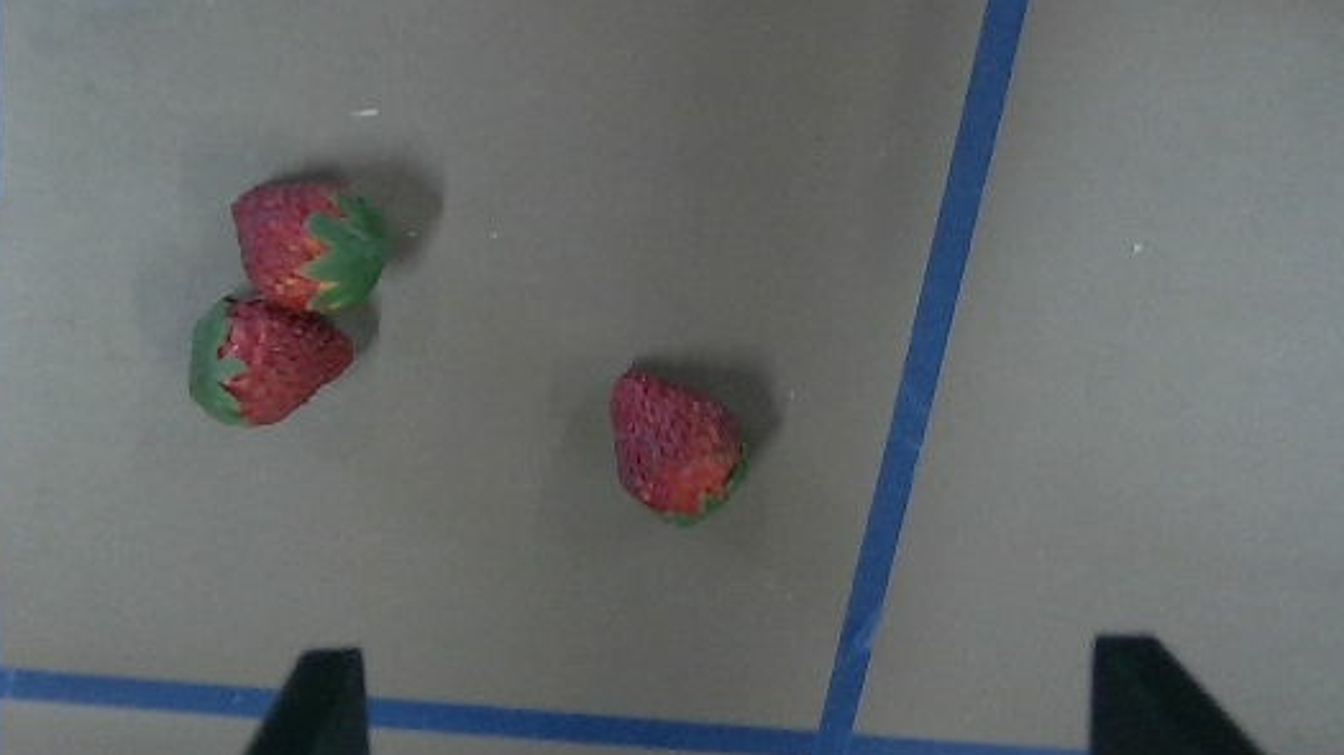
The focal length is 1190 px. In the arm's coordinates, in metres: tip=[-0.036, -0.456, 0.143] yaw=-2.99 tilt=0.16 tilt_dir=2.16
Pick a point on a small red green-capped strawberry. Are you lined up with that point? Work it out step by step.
Small red green-capped strawberry: at (259, 354)
Going straight down, the gripper lands at: (644, 327)
Error right in the image ≈ -0.089 m
Error up in the image ≈ 0.008 m, ignoring height (the point only appears below the landing spot because of the viewpoint)
Image right, in the arm's axes = (cos(yaw), sin(yaw)) = (cos(-2.99), sin(-2.99)) = (-0.989, -0.151)
Image up, in the arm's axes = (-sin(yaw), cos(yaw)) = (0.151, -0.989)
Move = error right × image right + error up × image up = -0.089 × (-0.989, -0.151) + 0.008 × (0.151, -0.989) = (0.089, 0.006) m
Goal = tip + move = (-0.036, -0.456) + (0.089, 0.006) = (0.053, -0.450) m
Distance to move = √(0.089² + 0.006²) = 0.089 m
Lined up (within 0.02 m)? 0.089 ≥ 0.02, so no
